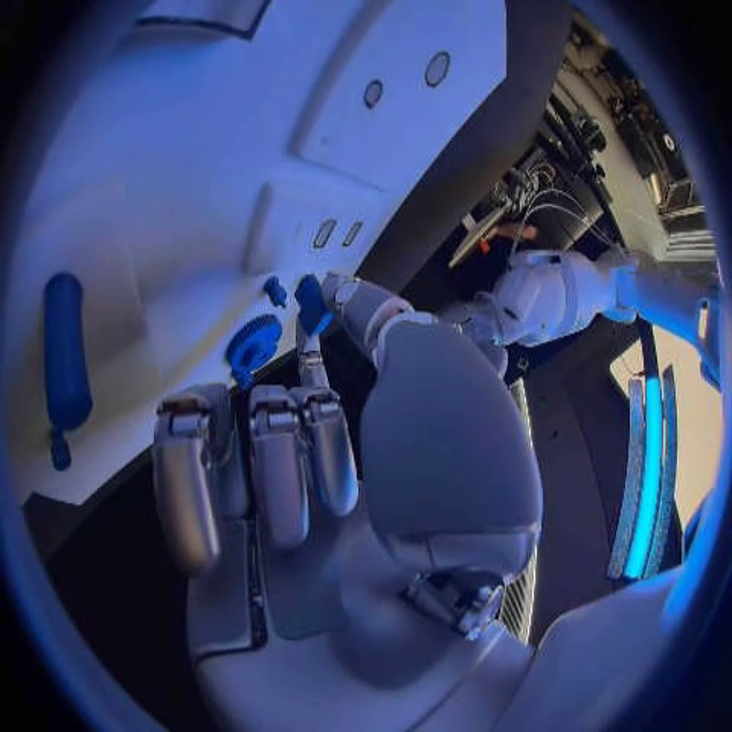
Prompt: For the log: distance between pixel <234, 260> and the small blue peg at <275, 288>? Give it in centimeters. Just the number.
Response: 4.5

